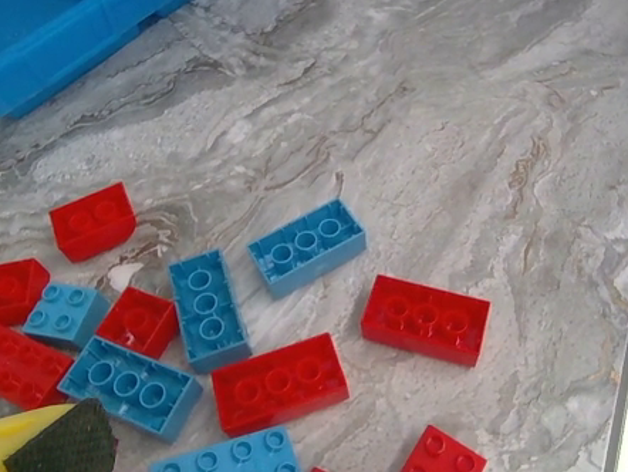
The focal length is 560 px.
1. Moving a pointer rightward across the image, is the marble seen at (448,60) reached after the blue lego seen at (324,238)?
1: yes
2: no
1
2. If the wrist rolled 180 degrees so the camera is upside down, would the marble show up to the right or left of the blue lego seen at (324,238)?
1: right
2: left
2
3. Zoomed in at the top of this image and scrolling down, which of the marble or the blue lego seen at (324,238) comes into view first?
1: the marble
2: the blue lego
1
